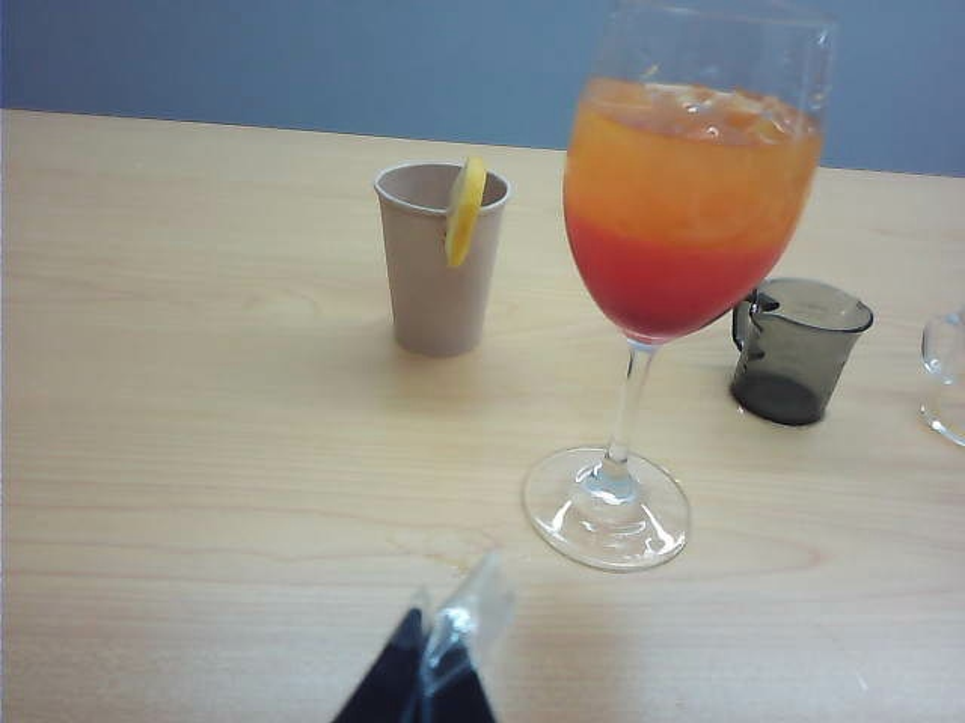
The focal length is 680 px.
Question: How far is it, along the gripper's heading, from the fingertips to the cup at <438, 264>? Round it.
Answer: 0.27 meters.

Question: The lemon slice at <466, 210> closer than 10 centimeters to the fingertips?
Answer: No.

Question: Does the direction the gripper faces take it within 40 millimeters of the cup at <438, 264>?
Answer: No.

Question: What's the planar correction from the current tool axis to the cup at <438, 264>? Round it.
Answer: Left: 0.02 meters, down: 0.05 meters.

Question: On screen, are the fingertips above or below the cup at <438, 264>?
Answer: Below.

